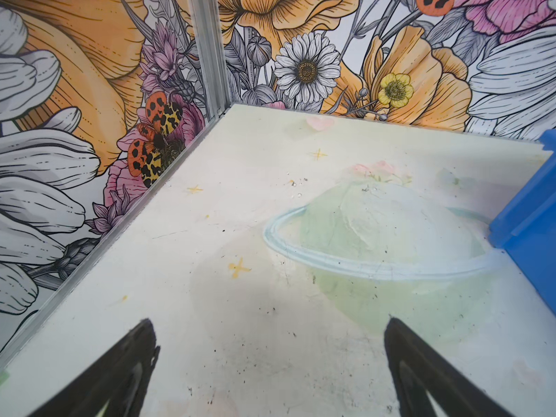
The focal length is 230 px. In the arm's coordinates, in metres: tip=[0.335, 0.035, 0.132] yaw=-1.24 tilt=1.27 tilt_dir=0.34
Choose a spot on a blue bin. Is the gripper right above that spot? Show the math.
Blue bin: pixel (537, 239)
Going straight down, the gripper lands at: (273, 395)
Gap right in the picture ≈ 0.247 m
Gap up in the picture ≈ 0.097 m
Picture right, in the arm's axes = (cos(yaw), sin(yaw)) = (cos(-1.24), sin(-1.24)) = (0.325, -0.946)
Picture up, in the arm's axes = (-sin(yaw), cos(yaw)) = (0.946, 0.325)
Move = gap right × picture right + gap up × picture up = 0.247 × (0.325, -0.946) + 0.097 × (0.946, 0.325) = (0.172, -0.202) m
Target = tip + move = (0.335, 0.035) + (0.172, -0.202) = (0.507, -0.167) m
Length of the move = √(0.172² + (-0.202)²) = 0.265 m
Lined up (within 0.02 m)? 0.265 ≥ 0.02, so no
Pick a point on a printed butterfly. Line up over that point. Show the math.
Printed butterfly: pixel (150, 157)
Going straight down, the gripper lands at: (273, 395)
Gap right in the picture ≈ -0.198 m
Gap up in the picture ≈ 0.297 m
Picture right, in the arm's axes = (cos(yaw), sin(yaw)) = (cos(-1.24), sin(-1.24)) = (0.325, -0.946)
Picture up, in the arm's axes = (-sin(yaw), cos(yaw)) = (0.946, 0.325)
Move = gap right × picture right + gap up × picture up = -0.198 × (0.325, -0.946) + 0.297 × (0.946, 0.325) = (0.217, 0.284) m
Target = tip + move = (0.335, 0.035) + (0.217, 0.284) = (0.552, 0.319) m
Length of the move = √(0.217² + 0.284²) = 0.357 m
Lined up before moving (within 0.02 m)? 0.357 ≥ 0.02, so no
